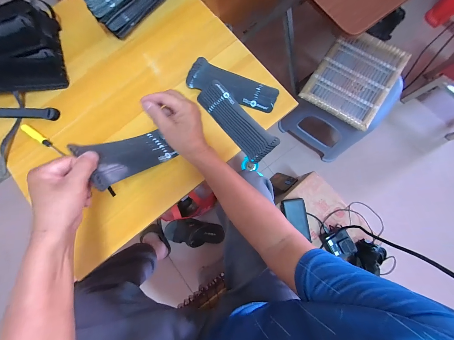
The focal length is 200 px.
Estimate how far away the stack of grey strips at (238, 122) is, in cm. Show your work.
Opposite edges: (207, 87), (268, 153)
Real size ≈ 19.7 cm
Apparent size = sqrt((268 - 207)^2 + (153 - 87)^2) = 90 px
Distance from the camera = focal length * real size / apparent size = 200 * 19.7 / 90 = 43.8 cm
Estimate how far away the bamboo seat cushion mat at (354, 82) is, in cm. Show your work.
Opposite edges: (378, 39), (331, 114)
Real size ≈ 28.6 cm
Apparent size = sqrt((378 - 331)^2 + (114 - 39)^2) = 89 px
Distance from the camera = focal length * real size / apparent size = 200 * 28.6 / 89 = 64.3 cm
